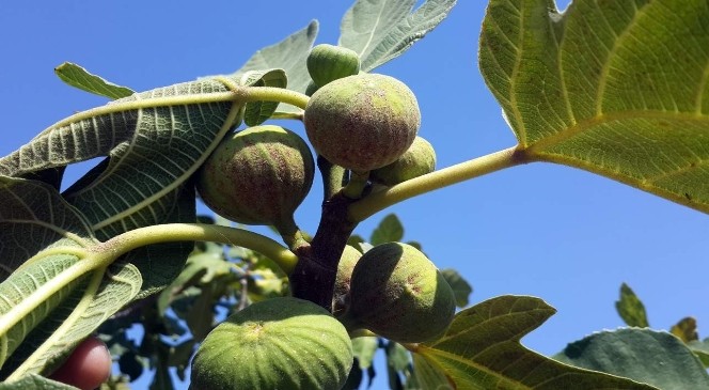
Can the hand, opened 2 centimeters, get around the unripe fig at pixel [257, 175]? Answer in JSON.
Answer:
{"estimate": false}
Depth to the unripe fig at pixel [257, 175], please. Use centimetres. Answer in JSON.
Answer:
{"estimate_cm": 43.1}
